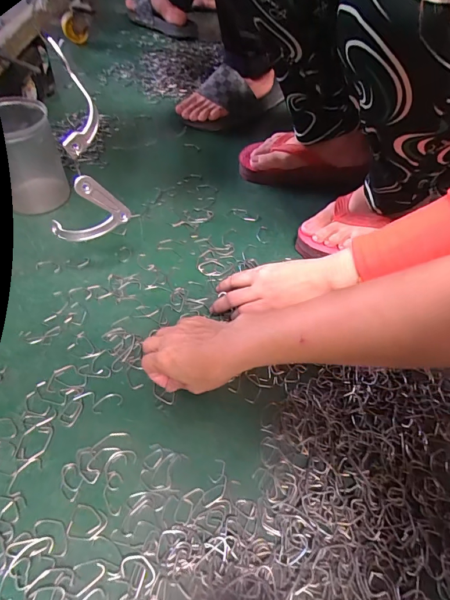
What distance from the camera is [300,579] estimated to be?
31.4 cm

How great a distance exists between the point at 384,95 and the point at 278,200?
1.035 ft

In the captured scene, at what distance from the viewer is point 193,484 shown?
35.9cm

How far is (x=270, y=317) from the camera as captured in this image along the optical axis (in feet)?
1.069

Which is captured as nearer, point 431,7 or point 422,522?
point 431,7

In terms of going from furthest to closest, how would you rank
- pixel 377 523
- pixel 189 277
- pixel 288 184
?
pixel 288 184 → pixel 189 277 → pixel 377 523

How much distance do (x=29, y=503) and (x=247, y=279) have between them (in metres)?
0.312

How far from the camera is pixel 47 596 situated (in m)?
0.302

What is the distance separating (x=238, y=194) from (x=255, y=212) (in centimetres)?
5.4

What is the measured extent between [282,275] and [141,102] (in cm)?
60.1

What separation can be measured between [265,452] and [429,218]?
276 millimetres

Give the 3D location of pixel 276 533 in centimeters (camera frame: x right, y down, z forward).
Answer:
(4.5, 20.6, 33.5)

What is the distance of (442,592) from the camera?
31.2cm

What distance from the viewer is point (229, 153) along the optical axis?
719mm

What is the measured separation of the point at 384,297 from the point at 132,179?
502mm

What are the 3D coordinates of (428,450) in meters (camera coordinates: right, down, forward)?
(0.205, 0.152, 0.383)

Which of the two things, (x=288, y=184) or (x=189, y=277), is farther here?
(x=288, y=184)

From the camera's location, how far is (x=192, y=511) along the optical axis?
34.3 cm

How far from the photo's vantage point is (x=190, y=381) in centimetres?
35.5

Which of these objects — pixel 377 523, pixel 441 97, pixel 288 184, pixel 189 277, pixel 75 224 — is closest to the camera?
pixel 441 97

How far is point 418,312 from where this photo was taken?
25.7 cm

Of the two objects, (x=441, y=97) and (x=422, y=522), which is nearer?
(x=441, y=97)

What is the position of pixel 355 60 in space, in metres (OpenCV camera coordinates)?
(0.113, -0.208, 0.329)
